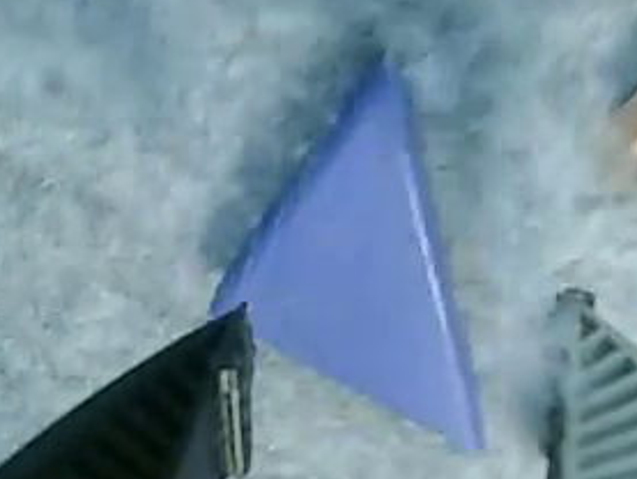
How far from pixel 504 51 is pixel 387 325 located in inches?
1.60

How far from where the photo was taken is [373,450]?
0.568 ft

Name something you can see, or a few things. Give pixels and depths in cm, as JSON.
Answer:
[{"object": "blue triangle", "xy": [350, 247], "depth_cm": 14.0}]

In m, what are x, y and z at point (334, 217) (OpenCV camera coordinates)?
(0.002, -0.003, 0.138)

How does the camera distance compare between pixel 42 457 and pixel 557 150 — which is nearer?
pixel 42 457

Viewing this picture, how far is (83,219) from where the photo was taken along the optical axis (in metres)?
0.152

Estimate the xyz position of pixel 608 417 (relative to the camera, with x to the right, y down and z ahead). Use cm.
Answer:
(2.8, 1.7, 10.3)

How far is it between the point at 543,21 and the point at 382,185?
0.029 metres

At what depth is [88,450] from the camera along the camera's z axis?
0.104 meters

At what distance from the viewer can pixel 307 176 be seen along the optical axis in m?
0.140

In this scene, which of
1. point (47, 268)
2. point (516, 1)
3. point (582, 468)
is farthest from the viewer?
point (47, 268)

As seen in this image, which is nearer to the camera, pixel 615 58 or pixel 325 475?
pixel 615 58

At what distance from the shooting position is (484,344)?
6.30 inches

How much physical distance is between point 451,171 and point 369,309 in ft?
0.073

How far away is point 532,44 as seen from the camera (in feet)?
0.440

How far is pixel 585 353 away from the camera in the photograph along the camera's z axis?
11.3 centimetres

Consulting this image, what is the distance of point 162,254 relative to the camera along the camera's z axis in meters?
0.155

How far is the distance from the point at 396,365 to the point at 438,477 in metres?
0.035
